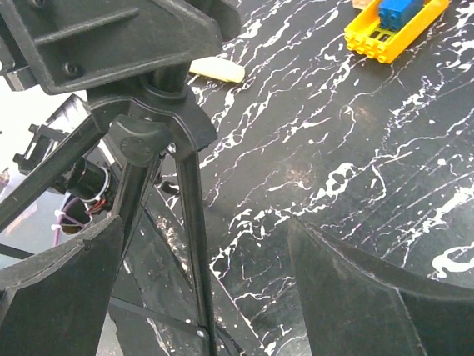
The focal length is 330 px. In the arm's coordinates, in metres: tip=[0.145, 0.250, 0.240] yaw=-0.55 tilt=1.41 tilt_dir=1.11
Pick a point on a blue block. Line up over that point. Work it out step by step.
Blue block: pixel (402, 2)
Spot straight below the gripper: (320, 302)
Gap right in the image ≈ 0.160 m
Gap up in the image ≈ 0.316 m
Image right, in the arm's axes = (cos(yaw), sin(yaw)) = (cos(-0.55), sin(-0.55)) = (0.853, -0.523)
Image up, in the arm's axes = (-sin(yaw), cos(yaw)) = (0.523, 0.853)
Move = gap right × image right + gap up × image up = 0.160 × (0.853, -0.523) + 0.316 × (0.523, 0.853) = (0.302, 0.186) m
Target = tip + move = (0.145, 0.250) + (0.302, 0.186) = (0.447, 0.436) m
Length of the move = √(0.302² + 0.186²) = 0.355 m
Lined up before moving (within 0.02 m)? 0.355 ≥ 0.02, so no
